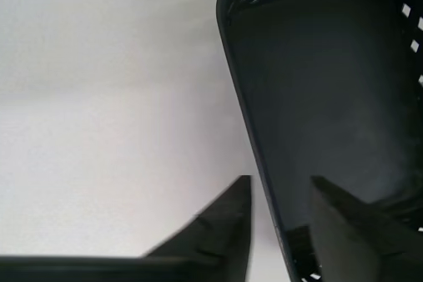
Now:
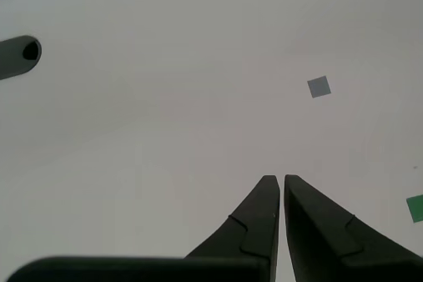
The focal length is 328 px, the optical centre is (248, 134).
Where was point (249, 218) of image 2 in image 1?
on the gripper
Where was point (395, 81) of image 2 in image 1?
out of view
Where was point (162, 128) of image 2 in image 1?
out of view
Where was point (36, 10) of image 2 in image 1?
out of view
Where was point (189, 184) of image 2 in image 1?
out of view
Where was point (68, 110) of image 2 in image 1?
out of view
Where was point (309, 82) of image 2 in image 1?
out of view
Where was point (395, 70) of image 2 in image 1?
out of view
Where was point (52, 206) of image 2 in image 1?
out of view
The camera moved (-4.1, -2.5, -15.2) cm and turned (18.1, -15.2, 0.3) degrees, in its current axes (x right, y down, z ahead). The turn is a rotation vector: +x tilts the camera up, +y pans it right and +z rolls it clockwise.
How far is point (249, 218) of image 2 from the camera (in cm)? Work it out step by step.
Match in image 1: it moves with the camera, so can't triangulate
Estimated depth ≈ 7.2 cm
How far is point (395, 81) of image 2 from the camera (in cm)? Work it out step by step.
Match in image 1: out of view, so can't triangulate
Estimated depth ≈ 37.4 cm
